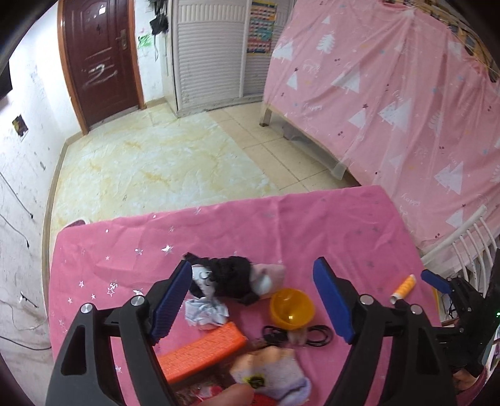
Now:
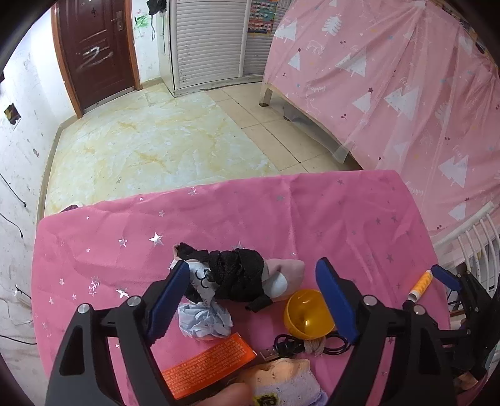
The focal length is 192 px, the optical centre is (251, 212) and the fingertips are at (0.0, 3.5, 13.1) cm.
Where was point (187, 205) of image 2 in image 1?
[192, 222]
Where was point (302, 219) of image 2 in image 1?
[288, 232]
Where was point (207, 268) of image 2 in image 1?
[209, 271]
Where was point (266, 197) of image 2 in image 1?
[257, 215]
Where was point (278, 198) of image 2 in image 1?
[268, 216]
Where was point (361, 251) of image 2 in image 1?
[341, 259]
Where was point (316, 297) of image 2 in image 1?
[295, 295]
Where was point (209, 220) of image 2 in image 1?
[211, 234]
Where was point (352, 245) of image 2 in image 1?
[333, 253]
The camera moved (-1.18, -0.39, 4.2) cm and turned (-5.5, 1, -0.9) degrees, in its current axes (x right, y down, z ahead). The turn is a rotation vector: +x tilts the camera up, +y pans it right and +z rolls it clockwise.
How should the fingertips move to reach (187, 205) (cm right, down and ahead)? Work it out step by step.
In image 1: (192, 222)
Lens distortion: small
With the camera's turn undone = (192, 222) rotated by (5.5, -1, 0.9) degrees = (188, 203)
Disparity in y = 203 − 205 = -2 px, too small to triangulate
Depth by eye ≈ 18.7 cm
Right of the camera ≈ -6.5 cm
Down from the camera ≈ -0.8 cm
From the fingertips = (right, down, depth) − fingertips = (-6.5, -0.8, 18.7) − (0.0, 3.5, 13.1) = (-6.5, -4.3, 5.6) cm
Between the fingers? no
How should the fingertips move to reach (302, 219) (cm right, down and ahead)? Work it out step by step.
In image 1: (288, 232)
Lens distortion: small
With the camera's turn undone = (288, 232) rotated by (5.5, -1, 0.9) degrees = (284, 214)
Disparity in x = 284 − 302 = -18 px
Pixels from centre = 284 − 251 = 33 px
Depth = (focal length × move right − pixels from centre × move ahead) ÷ disparity = (192 × (-1.18) − 33 × 4.2) ÷ (-18) = (-226.56 − 138.6) ÷ (-18) = -365.16 ÷ (-18) = 20.3 cm
Right of the camera ≈ 5.6 cm
Down from the camera ≈ 0.7 cm
From the fingertips = (right, down, depth) − fingertips = (5.6, 0.7, 20.3) − (0.0, 3.5, 13.1) = (5.6, -2.8, 7.2) cm
Between the fingers? no
